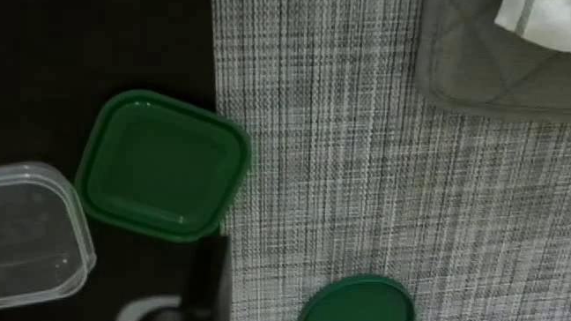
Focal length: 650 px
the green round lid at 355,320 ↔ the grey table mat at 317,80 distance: 195 mm.
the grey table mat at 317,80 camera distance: 371 mm.
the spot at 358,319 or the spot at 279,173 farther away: The spot at 358,319.
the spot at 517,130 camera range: 412 mm.
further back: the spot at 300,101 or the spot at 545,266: The spot at 545,266.
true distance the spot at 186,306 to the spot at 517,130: 338 mm.
